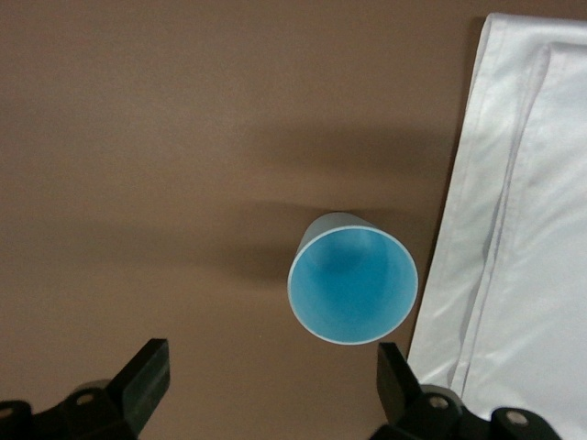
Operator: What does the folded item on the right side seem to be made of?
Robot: It seems to be made of fabric.
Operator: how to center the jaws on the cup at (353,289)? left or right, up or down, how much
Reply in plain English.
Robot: Centering the claw on the cup at (353,289) means moving it 5.4 cm right and 0.2 cm up.
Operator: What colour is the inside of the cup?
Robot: Light blue
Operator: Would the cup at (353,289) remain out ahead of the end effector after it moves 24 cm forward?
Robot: No
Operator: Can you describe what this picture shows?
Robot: A cup with a blue inside sits on a plain brown surface beside a folded white cloth, with two black gripper fingers reaching in from the bottom edge.
